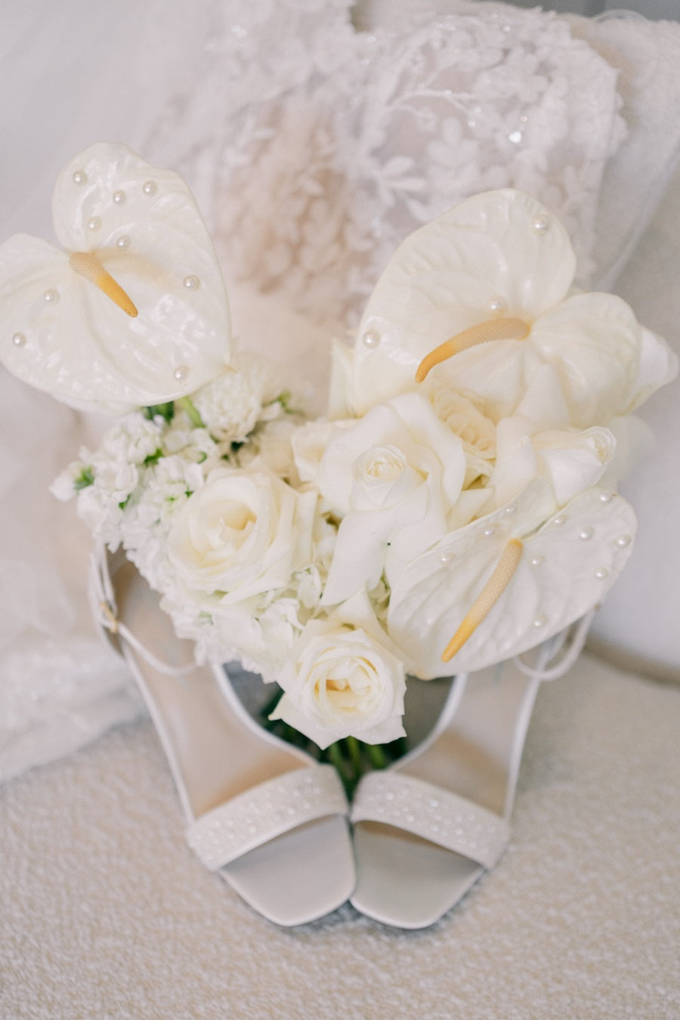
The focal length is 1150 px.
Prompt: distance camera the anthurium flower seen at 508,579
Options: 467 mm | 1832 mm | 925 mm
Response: 467 mm

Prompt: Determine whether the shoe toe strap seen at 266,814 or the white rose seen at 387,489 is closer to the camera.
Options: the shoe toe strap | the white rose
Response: the white rose

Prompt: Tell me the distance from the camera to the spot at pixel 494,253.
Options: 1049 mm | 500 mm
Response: 500 mm

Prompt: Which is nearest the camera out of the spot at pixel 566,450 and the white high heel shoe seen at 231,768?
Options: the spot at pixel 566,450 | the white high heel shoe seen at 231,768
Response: the spot at pixel 566,450

